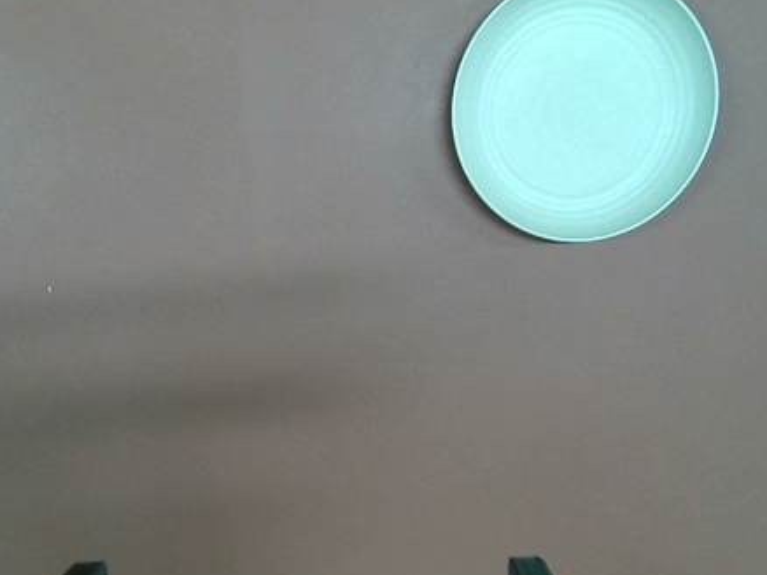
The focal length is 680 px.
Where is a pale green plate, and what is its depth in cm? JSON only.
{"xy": [585, 100], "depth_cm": 58.3}
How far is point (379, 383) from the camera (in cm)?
65.1
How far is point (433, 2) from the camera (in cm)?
57.4
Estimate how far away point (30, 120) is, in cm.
60.9
